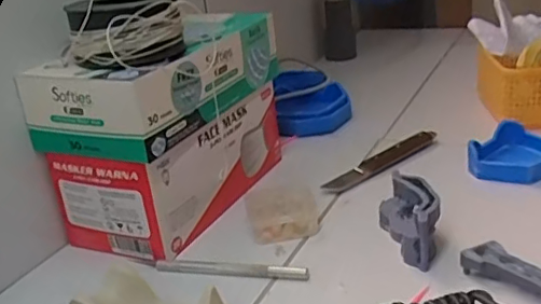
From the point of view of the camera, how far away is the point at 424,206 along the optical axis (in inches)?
16.55

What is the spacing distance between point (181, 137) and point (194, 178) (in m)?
0.04

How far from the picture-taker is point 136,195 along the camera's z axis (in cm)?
43.5

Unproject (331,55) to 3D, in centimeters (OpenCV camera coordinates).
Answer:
(9.2, -14.6, 91.0)

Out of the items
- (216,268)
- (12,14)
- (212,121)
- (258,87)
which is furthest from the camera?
(12,14)

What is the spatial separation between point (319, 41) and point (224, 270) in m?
0.53

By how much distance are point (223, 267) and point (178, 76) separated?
14.1cm

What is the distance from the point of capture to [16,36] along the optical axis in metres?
0.92

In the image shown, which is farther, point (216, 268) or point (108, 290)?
point (216, 268)

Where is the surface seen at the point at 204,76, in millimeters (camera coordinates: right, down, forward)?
(-51, -58, 460)

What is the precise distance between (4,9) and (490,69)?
0.69 meters

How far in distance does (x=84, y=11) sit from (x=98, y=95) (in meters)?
0.06

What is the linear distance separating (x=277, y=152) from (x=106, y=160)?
8.13 inches

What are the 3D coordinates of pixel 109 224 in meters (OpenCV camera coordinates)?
(-0.123, 0.055, 0.460)

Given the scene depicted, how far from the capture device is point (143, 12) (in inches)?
16.42

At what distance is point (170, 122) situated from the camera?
0.43m

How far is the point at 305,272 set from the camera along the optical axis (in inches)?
16.45

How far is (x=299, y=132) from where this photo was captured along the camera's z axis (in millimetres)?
658

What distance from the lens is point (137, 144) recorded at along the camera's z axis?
410 mm

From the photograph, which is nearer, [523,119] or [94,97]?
[94,97]

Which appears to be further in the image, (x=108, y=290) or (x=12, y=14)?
(x=12, y=14)

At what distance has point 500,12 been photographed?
64.5 centimetres

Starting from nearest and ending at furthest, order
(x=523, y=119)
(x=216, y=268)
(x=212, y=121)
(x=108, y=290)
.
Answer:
(x=108, y=290)
(x=216, y=268)
(x=212, y=121)
(x=523, y=119)
